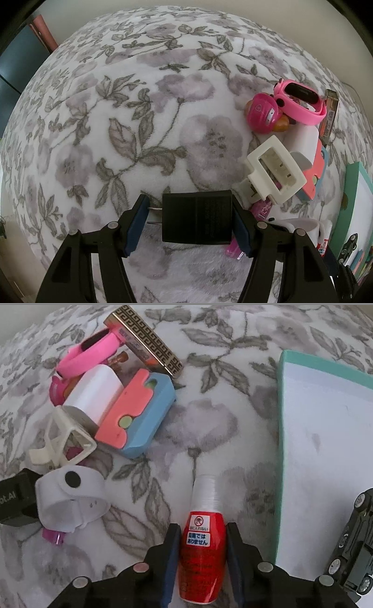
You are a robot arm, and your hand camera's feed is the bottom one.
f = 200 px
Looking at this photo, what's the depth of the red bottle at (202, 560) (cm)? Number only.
9.4
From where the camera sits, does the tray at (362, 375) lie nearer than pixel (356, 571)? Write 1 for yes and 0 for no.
0
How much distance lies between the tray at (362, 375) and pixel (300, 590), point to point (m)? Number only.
0.177
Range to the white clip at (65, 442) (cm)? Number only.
12.5
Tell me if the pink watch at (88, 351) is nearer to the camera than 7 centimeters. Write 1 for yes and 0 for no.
0
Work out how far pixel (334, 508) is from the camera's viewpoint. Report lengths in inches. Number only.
4.3
